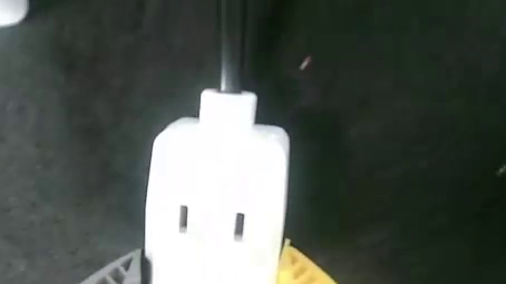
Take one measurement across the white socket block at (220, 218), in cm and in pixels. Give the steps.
Physical span ≈ 3.0 cm
Edge pixels: (146, 211), (284, 225)
Span in pixels = √((284 - 146)² + (225 - 211)²) = 139 px
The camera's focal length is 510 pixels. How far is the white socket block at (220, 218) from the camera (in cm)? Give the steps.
Distance = focal length · physical span / span in pixels = 510 · 3.0 / 139 = 11.0 cm
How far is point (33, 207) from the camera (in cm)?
13.5
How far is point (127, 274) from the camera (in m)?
0.11
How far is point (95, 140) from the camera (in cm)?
12.7
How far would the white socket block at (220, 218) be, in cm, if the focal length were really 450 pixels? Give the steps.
Distance = focal length · physical span / span in pixels = 450 · 3.0 / 139 = 9.7 cm
